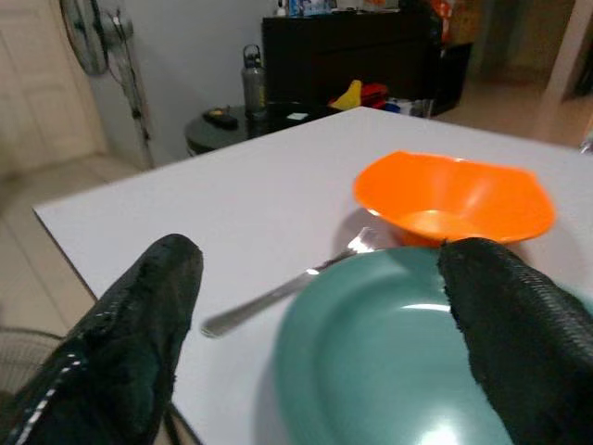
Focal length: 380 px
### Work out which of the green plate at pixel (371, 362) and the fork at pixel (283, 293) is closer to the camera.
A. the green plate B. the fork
A

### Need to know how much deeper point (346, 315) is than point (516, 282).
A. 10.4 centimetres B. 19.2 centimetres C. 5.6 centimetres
B

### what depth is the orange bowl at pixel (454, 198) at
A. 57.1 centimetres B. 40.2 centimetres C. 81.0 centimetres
B

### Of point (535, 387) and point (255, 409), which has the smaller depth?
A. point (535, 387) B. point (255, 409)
A

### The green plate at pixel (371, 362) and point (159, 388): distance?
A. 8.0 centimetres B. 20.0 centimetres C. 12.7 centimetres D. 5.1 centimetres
B

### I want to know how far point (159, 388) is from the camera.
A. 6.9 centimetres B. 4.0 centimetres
A

